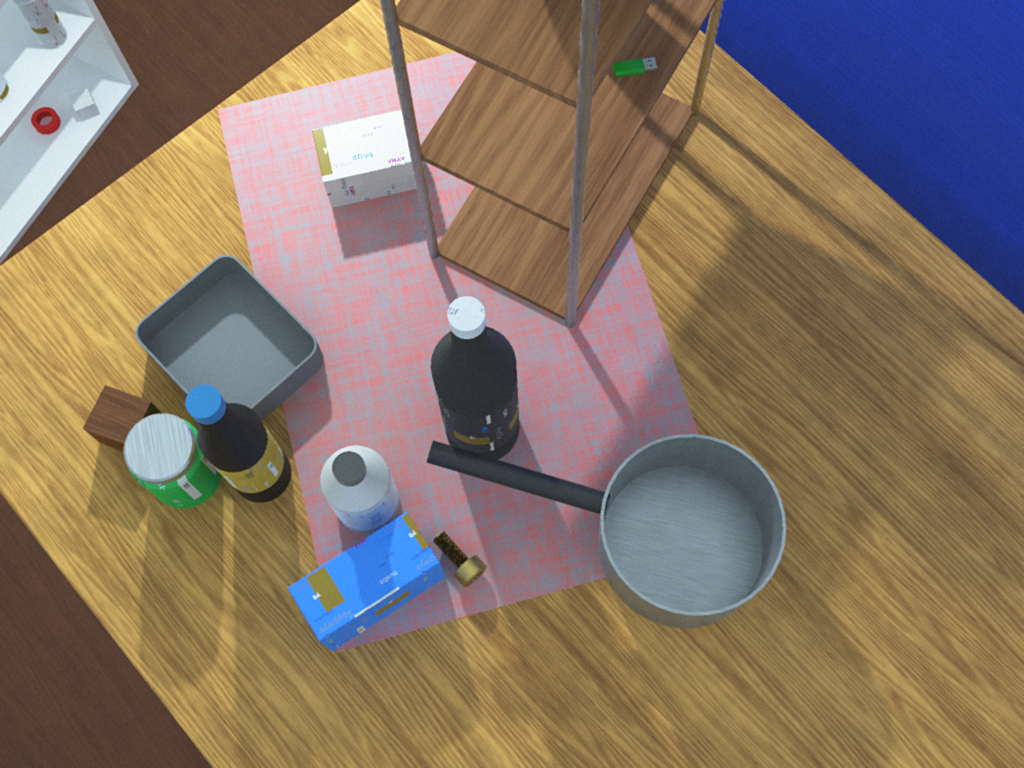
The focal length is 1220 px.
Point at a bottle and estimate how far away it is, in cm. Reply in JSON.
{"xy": [476, 382], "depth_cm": 104.1}
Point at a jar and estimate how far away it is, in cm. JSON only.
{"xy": [170, 461], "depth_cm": 113.9}
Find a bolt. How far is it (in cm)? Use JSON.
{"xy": [461, 561], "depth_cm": 118.2}
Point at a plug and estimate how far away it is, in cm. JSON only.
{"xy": [634, 67], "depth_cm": 113.2}
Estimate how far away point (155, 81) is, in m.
2.493
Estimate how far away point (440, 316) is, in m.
1.292
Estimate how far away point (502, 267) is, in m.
1.300
